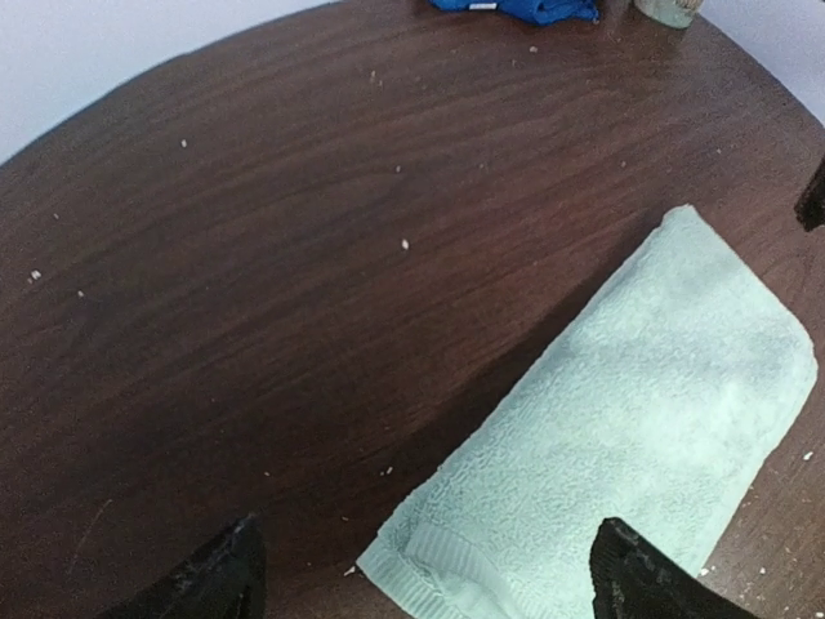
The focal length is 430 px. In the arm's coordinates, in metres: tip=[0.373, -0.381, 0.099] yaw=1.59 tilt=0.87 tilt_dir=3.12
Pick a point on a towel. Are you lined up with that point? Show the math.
Towel: at (649, 415)
Where the gripper would land if it went straight down: (419, 534)
Offset right in the image ≈ 0.101 m
Offset up in the image ≈ 0.045 m
Image right, in the arm's axes = (cos(yaw), sin(yaw)) = (cos(1.59), sin(1.59)) = (-0.019, 1.000)
Image up, in the arm's axes = (-sin(yaw), cos(yaw)) = (-1.000, -0.019)
Move = offset right · image right + offset up · image up = 0.101 · (-0.019, 1.000) + 0.045 · (-1.000, -0.019) = (-0.047, 0.100) m
New position = tip + move = (0.373, -0.381) + (-0.047, 0.100) = (0.326, -0.281) m
Distance to move = √((-0.047)² + 0.100²) = 0.110 m
Lined up (within 0.02 m)? 0.110 ≥ 0.02, so no
